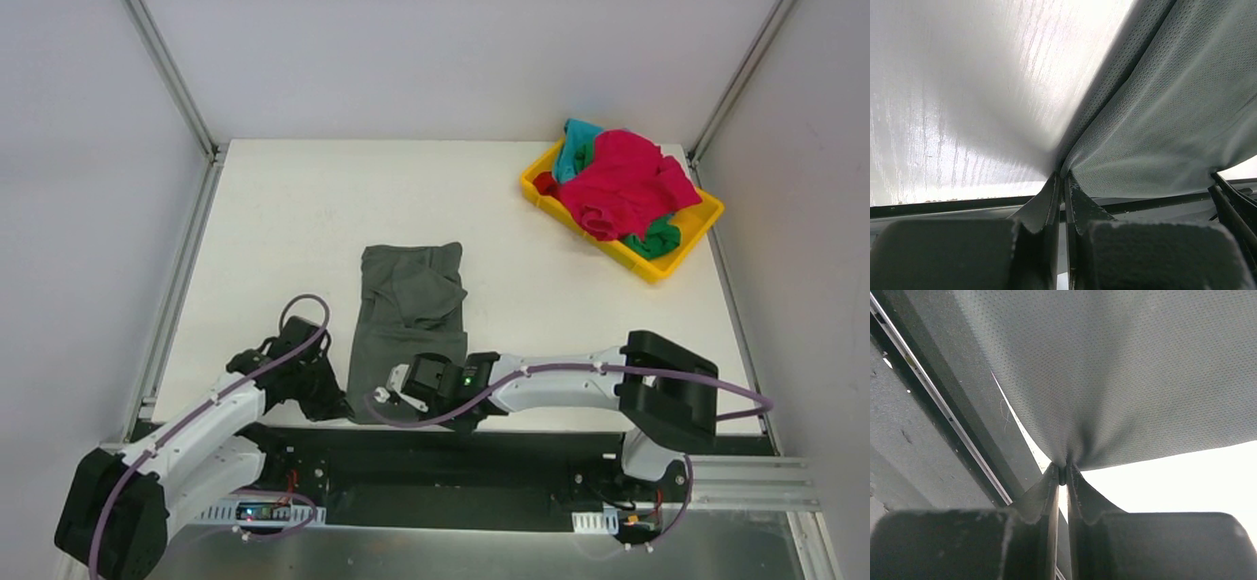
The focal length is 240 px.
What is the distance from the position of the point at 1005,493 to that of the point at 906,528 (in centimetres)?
14.0

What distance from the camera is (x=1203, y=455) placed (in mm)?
166

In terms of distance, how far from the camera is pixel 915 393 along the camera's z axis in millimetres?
115

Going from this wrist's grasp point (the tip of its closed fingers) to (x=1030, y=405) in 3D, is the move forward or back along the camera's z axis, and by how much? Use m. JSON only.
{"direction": "back", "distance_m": 0.031}

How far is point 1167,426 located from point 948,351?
0.119m

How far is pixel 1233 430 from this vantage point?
129 mm

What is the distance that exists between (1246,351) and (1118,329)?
6.2cm

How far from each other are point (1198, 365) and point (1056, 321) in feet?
0.237

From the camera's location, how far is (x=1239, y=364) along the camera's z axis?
111mm

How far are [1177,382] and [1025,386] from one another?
7.7 cm

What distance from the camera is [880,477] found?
0.450 feet

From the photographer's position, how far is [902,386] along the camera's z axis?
0.111 meters

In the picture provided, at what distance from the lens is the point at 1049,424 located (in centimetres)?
12.7

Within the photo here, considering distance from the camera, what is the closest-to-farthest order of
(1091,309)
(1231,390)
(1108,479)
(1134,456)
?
(1091,309) < (1231,390) < (1134,456) < (1108,479)

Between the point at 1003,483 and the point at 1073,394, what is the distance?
0.082m

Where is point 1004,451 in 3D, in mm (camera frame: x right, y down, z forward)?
(-37, 8, 146)

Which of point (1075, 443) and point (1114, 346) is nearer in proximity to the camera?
point (1114, 346)

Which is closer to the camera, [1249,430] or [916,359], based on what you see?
[916,359]

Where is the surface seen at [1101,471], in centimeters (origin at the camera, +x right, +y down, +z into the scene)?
(2.7, 2.3, 16.7)

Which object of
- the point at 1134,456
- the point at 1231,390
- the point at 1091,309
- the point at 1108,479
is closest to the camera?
the point at 1091,309

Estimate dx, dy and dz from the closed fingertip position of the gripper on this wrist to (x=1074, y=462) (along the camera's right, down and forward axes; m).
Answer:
(0.008, -0.003, -0.007)

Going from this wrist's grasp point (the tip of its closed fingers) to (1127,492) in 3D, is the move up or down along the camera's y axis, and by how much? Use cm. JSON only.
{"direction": "down", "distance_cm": 2.4}

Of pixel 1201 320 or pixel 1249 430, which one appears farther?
pixel 1249 430

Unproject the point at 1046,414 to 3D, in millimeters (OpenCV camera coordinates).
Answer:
(-9, -13, 123)

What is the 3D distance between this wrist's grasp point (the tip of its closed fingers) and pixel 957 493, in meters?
0.071

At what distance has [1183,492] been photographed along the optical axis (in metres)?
0.189

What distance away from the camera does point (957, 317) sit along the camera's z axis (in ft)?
0.324
